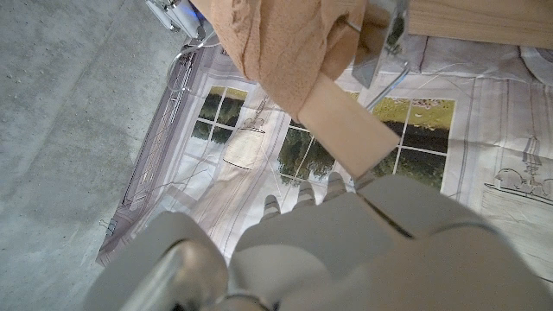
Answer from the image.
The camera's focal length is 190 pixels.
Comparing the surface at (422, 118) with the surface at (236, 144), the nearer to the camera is the surface at (422, 118).
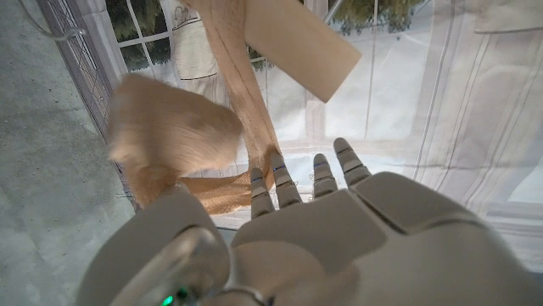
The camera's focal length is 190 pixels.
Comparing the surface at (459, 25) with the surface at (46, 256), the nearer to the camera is the surface at (459, 25).
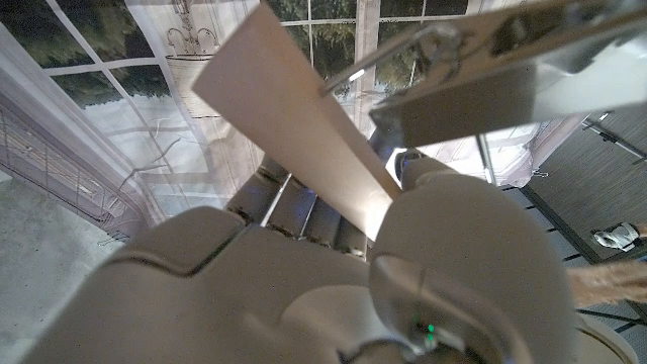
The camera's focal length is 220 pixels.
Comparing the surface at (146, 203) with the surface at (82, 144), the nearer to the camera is the surface at (82, 144).
